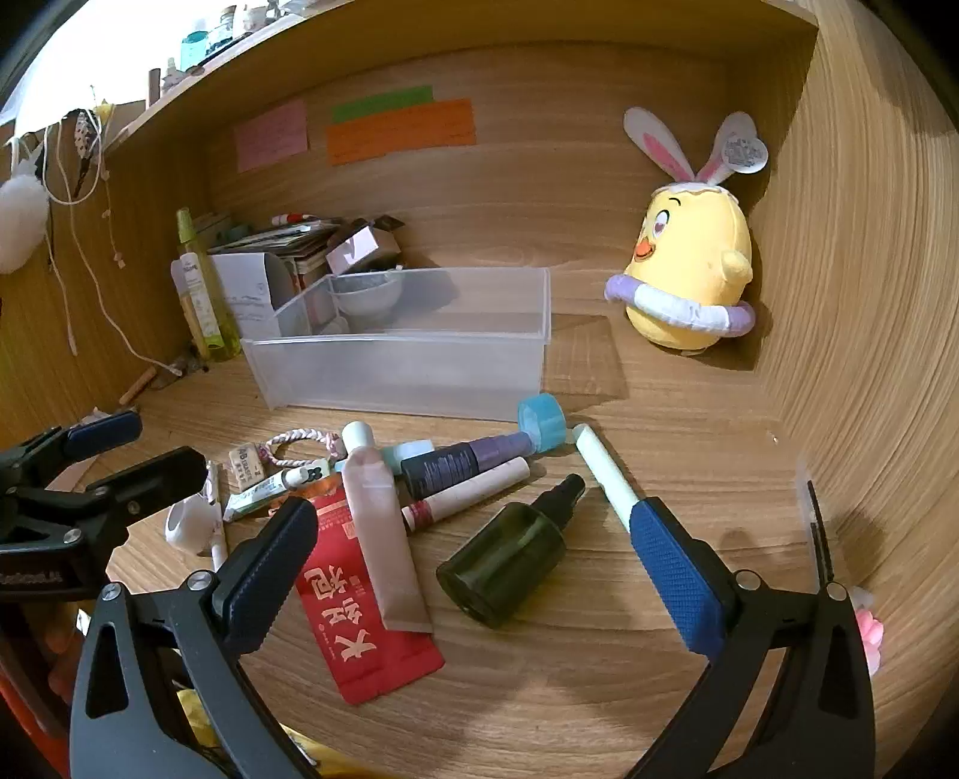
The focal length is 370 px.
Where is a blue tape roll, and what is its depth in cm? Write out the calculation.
Position in the image: (543, 423)
Edge pixels: (532, 396), (550, 450)
Size in the image = sqrt((550 - 532)^2 + (450 - 396)^2) = 57 px
Actual size ≈ 3.8 cm
Distance = focal length * actual size / size in the image = 370 * 3.8 / 57 = 24.7 cm
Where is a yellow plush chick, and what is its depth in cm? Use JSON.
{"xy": [690, 276], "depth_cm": 27.1}
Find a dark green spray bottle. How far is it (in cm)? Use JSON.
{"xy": [510, 558], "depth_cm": 15.0}
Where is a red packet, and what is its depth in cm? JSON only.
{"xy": [354, 606], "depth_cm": 16.1}
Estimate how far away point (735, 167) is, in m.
0.237
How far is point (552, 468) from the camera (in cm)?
24.1
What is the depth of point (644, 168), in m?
0.344
